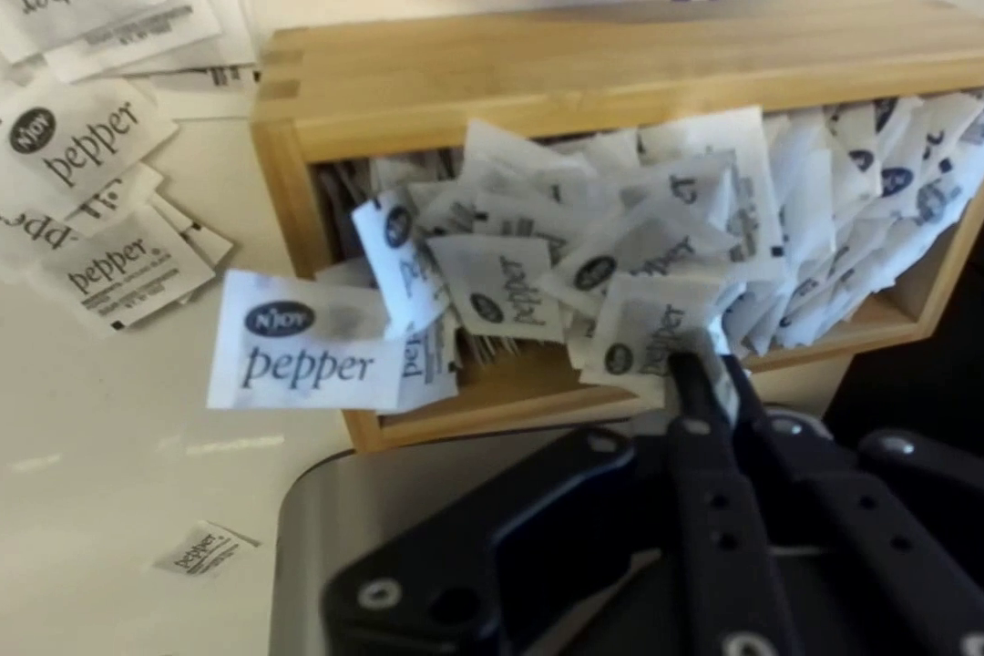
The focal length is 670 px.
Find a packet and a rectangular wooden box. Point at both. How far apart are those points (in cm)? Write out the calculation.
Packet: at (303, 356), depth: about 13.5 cm
Rectangular wooden box: at (376, 87), depth: about 12.9 cm
Difference in the image plane: about 5.5 cm
Depth difference = 13.5 - 12.9 = 0.6 cm
Total distance = sqrt(difference in the image plane^2 + depth difference^2) = sqrt(5.5^2 + 0.6^2) = 5.5 cm
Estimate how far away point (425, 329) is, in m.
0.14
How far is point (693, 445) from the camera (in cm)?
12.0
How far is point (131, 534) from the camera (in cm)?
25.3
